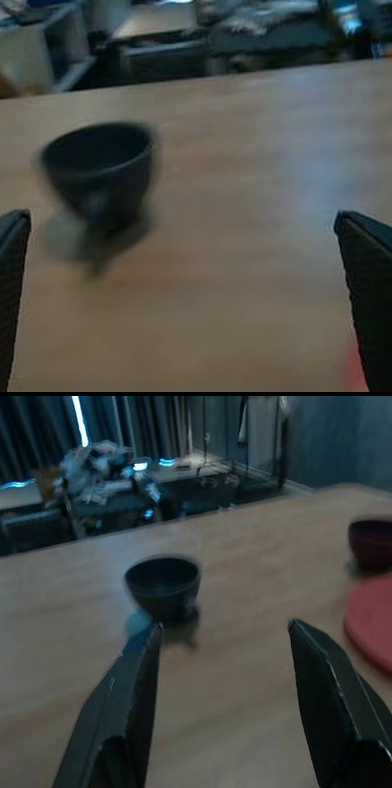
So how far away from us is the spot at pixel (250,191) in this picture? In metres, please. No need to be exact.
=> 0.46 metres.
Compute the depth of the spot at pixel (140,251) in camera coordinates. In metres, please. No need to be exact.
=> 0.40 metres.
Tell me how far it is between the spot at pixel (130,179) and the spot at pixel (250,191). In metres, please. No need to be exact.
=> 0.11 metres.
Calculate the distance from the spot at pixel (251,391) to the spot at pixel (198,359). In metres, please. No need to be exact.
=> 0.04 metres.
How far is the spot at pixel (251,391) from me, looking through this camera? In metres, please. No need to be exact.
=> 0.29 metres.
